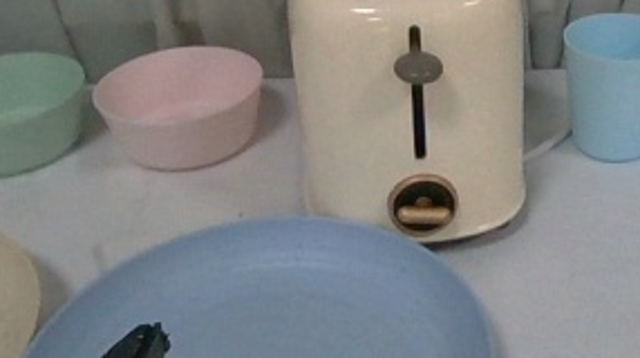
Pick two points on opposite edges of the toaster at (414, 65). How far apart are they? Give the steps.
True size ≈ 12.6 cm
Opposite edges: (294, 67), (522, 64)
Size in the image = √((522 - 294)² + (67 - 64)²) = 228 px
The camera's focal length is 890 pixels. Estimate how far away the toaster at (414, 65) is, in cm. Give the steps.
Distance from the camera = focal length × true size / size in the image = 890 × 12.6 / 228 = 49.2 cm
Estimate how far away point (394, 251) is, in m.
0.497
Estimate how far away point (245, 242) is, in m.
0.514
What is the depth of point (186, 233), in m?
0.509
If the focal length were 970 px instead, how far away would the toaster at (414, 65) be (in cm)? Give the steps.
Distance from the camera = focal length × true size / size in the image = 970 × 12.6 / 228 = 53.6 cm
